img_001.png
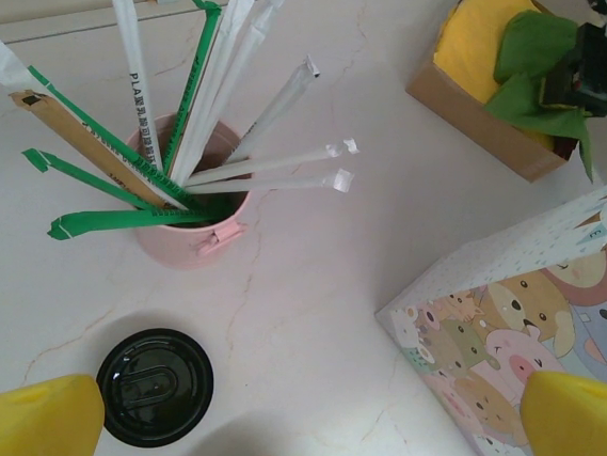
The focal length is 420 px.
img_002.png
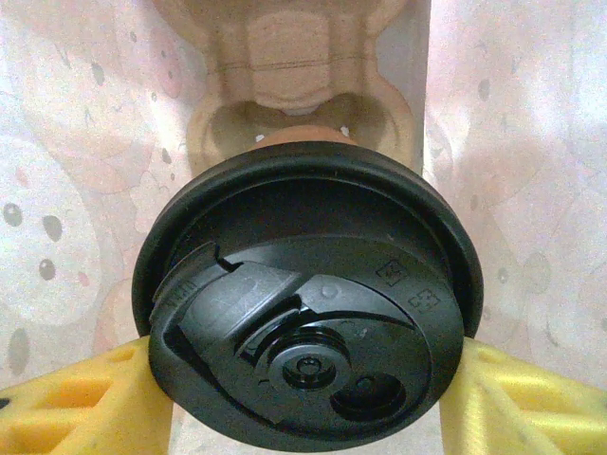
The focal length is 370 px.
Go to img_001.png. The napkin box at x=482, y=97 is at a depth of 49.7 cm.
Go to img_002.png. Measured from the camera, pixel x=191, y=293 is 7.1 cm away.
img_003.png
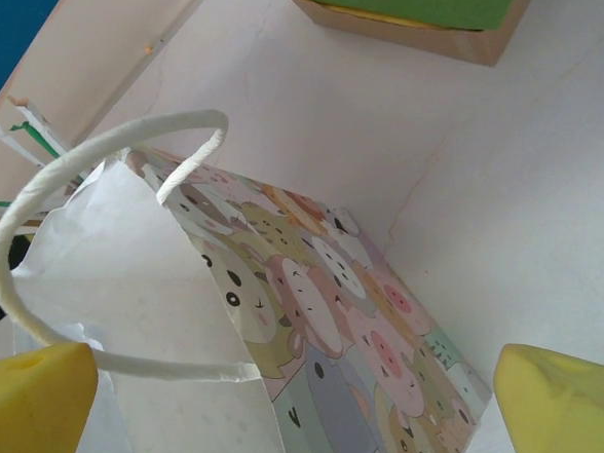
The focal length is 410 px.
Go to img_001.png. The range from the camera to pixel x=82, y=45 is 42.7 cm.
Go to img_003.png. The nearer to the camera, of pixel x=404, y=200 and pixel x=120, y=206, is pixel x=120, y=206.
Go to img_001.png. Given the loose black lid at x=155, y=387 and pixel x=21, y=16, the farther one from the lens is pixel x=21, y=16.
